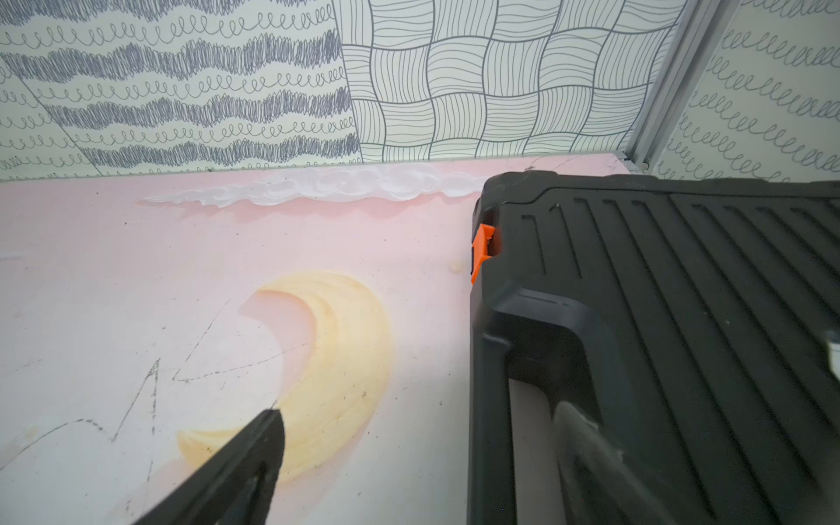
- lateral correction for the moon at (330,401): Left.
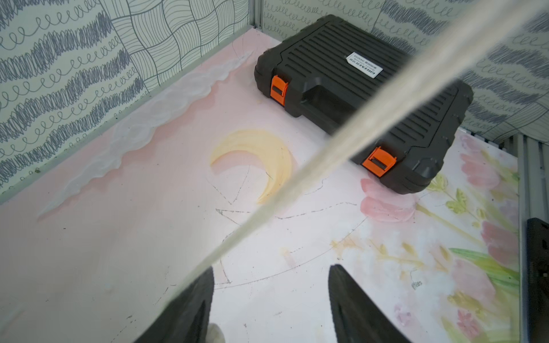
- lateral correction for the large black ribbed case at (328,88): Right.
